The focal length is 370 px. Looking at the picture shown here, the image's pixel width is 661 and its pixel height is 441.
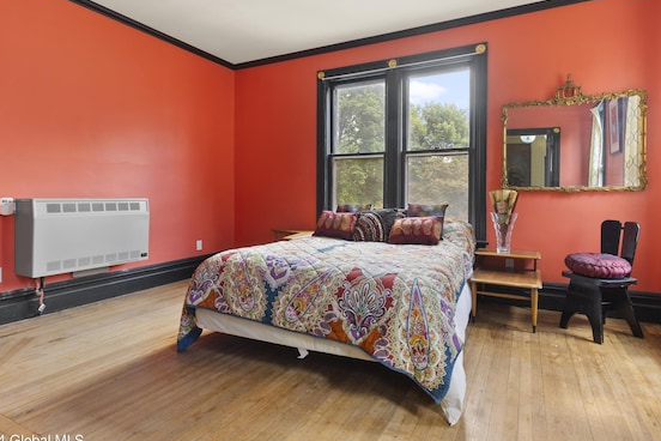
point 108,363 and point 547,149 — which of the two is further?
point 547,149

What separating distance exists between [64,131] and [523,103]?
406cm

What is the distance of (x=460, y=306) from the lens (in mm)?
2335

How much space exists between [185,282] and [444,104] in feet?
11.4

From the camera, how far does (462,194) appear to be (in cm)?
364

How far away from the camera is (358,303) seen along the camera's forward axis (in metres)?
1.90

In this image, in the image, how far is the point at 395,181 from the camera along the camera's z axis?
3929 mm

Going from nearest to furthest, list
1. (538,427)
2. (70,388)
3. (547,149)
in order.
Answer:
(538,427), (70,388), (547,149)

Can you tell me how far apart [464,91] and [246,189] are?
2.93m

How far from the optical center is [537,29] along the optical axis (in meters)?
3.19

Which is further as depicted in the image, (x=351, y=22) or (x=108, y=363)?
(x=351, y=22)

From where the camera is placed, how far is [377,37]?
392 cm

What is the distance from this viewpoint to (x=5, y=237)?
9.68ft

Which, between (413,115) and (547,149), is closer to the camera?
(547,149)

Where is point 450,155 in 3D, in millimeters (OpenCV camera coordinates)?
(1233, -669, 3688)

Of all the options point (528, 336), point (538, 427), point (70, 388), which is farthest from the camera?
point (528, 336)

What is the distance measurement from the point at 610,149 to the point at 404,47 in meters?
2.16

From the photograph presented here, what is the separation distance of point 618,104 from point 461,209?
60.6 inches

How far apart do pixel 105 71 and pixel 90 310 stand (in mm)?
2197

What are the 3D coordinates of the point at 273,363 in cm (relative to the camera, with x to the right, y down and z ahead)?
(-34, 86, 227)

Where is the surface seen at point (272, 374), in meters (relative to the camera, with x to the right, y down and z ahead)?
(-0.32, 0.87, 2.13)

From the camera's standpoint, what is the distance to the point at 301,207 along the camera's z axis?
4.51m

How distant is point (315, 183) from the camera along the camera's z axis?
14.4 ft
